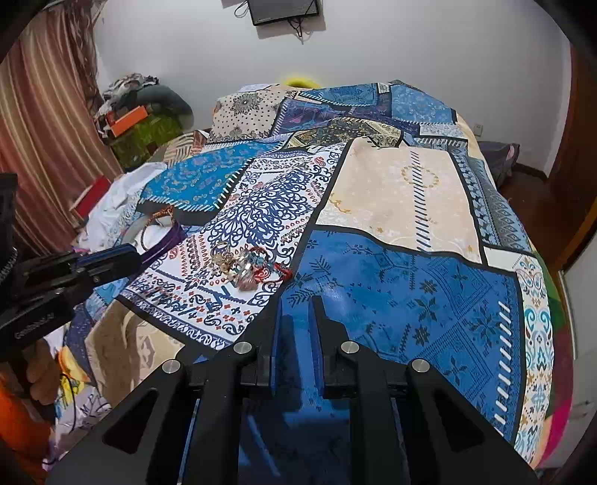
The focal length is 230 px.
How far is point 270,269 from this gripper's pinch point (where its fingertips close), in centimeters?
5.7

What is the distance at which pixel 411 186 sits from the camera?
25.1 centimetres

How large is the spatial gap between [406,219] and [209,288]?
0.631ft

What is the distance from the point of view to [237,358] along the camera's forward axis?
71 mm

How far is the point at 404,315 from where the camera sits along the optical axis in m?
0.133

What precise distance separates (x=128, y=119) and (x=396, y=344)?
1764mm

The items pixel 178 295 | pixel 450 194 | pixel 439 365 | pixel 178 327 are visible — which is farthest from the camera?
pixel 450 194

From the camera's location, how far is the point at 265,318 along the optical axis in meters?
0.098

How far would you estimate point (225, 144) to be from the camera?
606 mm

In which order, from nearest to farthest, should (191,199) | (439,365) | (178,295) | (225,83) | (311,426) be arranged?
(311,426) → (439,365) → (178,295) → (191,199) → (225,83)

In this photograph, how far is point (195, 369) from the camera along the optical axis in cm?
6.7

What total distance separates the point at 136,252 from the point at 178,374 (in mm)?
118

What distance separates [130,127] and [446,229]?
1.770 metres

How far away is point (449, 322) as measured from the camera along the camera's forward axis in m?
0.125

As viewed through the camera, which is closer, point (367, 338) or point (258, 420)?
point (258, 420)

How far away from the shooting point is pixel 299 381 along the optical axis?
0.331 ft

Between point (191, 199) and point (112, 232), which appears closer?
point (191, 199)

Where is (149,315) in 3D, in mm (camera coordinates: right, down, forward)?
(-111, 55, 153)

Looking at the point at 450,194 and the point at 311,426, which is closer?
the point at 311,426

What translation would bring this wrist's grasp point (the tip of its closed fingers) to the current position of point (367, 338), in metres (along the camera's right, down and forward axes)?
(0.044, 0.017, -0.006)

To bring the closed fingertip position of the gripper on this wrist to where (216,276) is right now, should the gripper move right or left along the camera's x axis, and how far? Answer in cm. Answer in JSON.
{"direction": "left", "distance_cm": 6.3}

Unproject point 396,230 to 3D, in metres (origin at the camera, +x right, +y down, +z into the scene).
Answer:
(0.097, -0.016, 0.197)

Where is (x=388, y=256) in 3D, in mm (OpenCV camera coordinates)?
(79, 7, 175)

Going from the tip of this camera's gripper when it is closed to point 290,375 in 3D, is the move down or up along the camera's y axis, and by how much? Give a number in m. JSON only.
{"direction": "down", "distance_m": 0.028}

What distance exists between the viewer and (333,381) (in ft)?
0.219

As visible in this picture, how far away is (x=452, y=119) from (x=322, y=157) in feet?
1.747

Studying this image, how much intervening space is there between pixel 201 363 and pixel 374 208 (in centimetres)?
20.7
